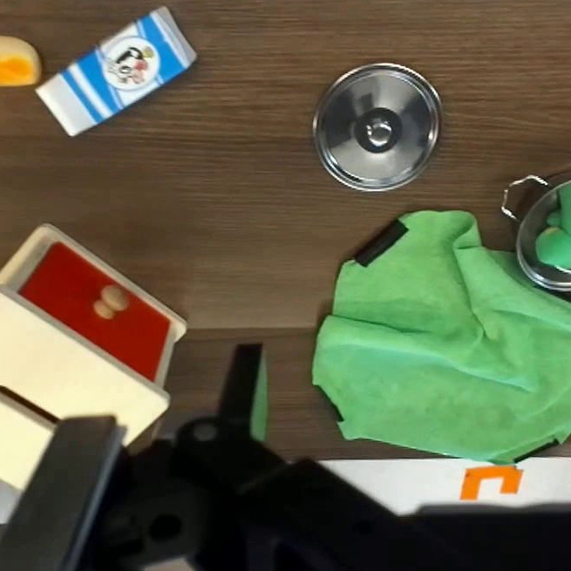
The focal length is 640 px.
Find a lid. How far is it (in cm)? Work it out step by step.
Pixel: (377, 118)
Edge pixels: (377, 64), (377, 190)
Span in pixels = 190 − 64 = 126 px
True span ≈ 9.5 cm
Depth = focal length × true span / span in pixels = 640 × 9.5 / 126 = 48.3 cm
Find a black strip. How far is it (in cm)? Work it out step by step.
Pixel: (381, 243)
Edge pixels: (358, 263), (402, 224)
Span in pixels = √((402 − 358)² + (263 − 224)²) = 59 px
True span ≈ 4.8 cm
Depth = focal length × true span / span in pixels = 640 × 4.8 / 59 = 52.1 cm
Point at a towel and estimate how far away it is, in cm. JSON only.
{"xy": [462, 363], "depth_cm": 58.8}
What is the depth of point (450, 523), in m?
0.091
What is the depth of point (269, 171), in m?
0.503
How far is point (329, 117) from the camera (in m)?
0.483
